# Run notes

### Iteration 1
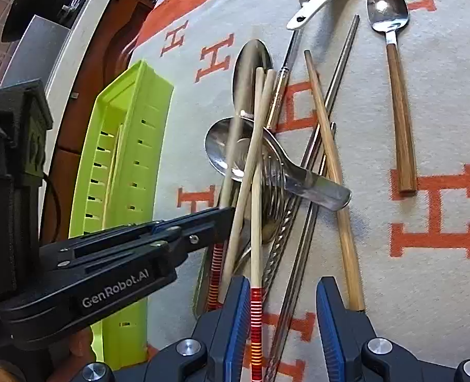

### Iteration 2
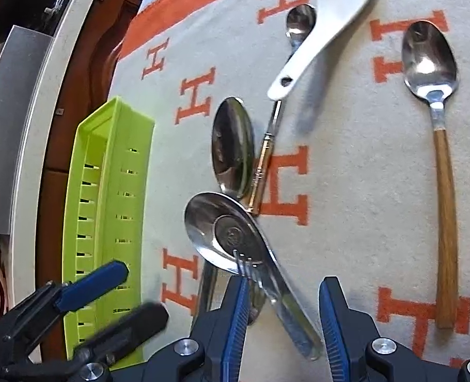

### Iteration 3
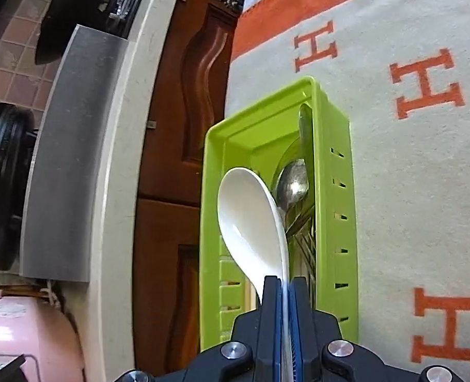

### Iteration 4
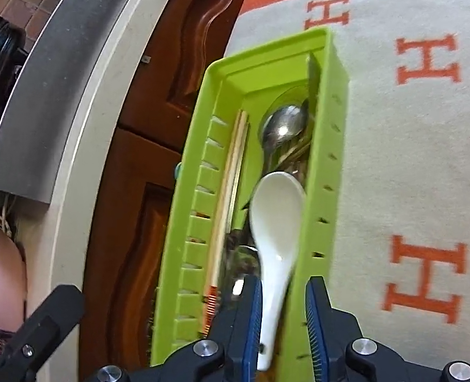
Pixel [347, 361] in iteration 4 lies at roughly 6.9 centimeters from the camera.
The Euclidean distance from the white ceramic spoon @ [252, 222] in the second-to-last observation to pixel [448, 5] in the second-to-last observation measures 20.5 centimeters.
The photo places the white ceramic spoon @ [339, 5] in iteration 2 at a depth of 16.3 centimeters.
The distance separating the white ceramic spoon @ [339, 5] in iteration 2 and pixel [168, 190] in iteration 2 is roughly 19.0 centimeters.
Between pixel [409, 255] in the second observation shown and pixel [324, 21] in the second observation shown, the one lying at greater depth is pixel [324, 21] in the second observation shown.
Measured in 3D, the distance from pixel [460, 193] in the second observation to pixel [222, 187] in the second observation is 13.8 centimeters.
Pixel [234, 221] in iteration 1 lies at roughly 19.2 centimeters from the camera.
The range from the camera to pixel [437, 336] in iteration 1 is 11.2 centimeters.
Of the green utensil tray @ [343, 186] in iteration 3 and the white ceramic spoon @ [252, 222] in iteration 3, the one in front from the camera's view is the white ceramic spoon.
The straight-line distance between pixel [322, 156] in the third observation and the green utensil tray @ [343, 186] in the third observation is 2.6 centimeters.
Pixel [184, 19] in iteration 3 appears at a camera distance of 45.3 centimeters.
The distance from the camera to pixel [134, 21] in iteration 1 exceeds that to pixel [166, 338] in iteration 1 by 33.4 centimeters.
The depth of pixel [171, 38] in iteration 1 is 37.0 centimeters.
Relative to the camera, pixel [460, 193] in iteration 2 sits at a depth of 11.3 centimeters.
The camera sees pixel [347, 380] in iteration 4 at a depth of 6.5 centimeters.
